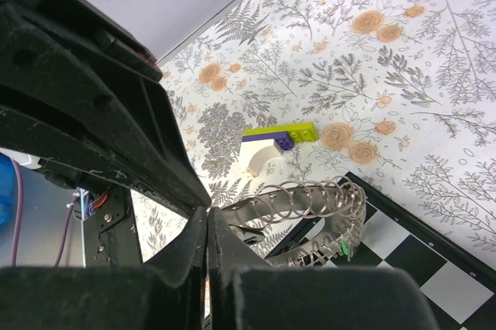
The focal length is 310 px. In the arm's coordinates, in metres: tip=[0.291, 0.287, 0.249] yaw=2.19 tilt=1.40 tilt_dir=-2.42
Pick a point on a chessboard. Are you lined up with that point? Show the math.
Chessboard: at (463, 287)
Spot straight below the gripper: (327, 281)
Error right in the image ≈ 0.113 m
Error up in the image ≈ -0.018 m
Image right, in the arm's axes = (cos(yaw), sin(yaw)) = (cos(2.19), sin(2.19)) = (-0.580, 0.814)
Image up, in the arm's axes = (-sin(yaw), cos(yaw)) = (-0.814, -0.580)
Move = error right * image right + error up * image up = 0.113 * (-0.580, 0.814) + (-0.018) * (-0.814, -0.580) = (-0.051, 0.102) m
Target = tip + move = (0.291, 0.287) + (-0.051, 0.102) = (0.240, 0.389) m
Distance to move = sqrt((-0.051)^2 + 0.102^2) = 0.114 m
Lined up (within 0.02 m)? 0.114 >= 0.02, so no
